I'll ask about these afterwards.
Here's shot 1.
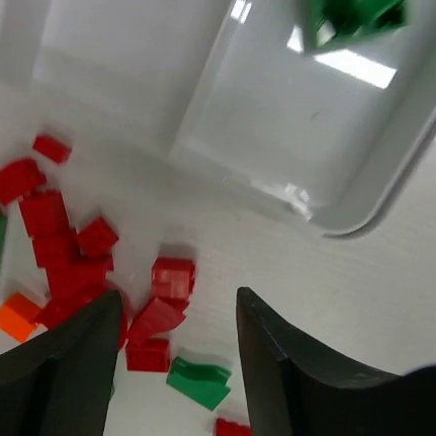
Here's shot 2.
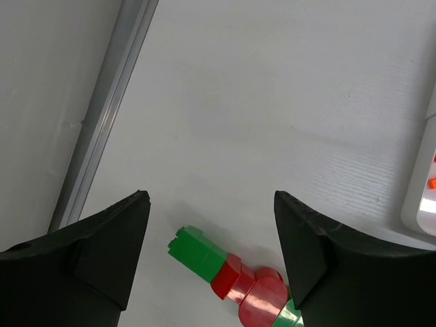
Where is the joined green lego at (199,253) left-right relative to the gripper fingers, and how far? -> Maybe 17 mm to the left.
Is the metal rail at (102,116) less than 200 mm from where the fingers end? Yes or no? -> no
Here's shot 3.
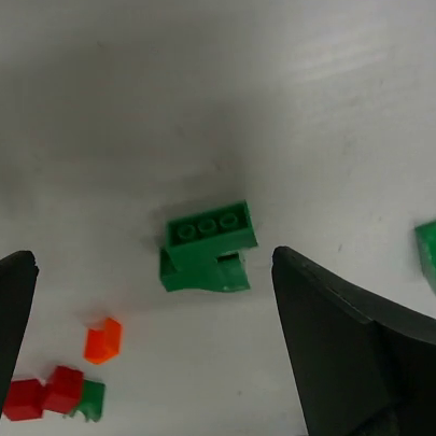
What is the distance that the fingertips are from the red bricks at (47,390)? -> About 132 mm.
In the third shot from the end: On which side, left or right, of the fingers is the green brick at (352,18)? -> Right.
